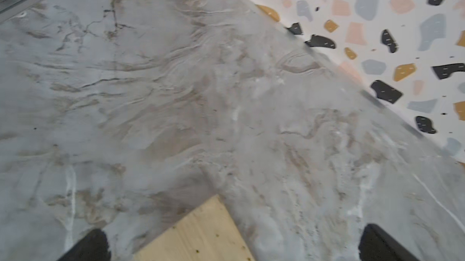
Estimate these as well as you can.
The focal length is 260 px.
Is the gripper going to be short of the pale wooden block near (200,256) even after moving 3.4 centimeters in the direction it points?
Yes.
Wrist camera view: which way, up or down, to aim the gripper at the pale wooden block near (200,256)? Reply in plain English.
Move down in the image.
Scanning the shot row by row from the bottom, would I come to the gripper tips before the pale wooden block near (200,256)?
No.
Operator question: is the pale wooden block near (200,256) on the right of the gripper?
No.
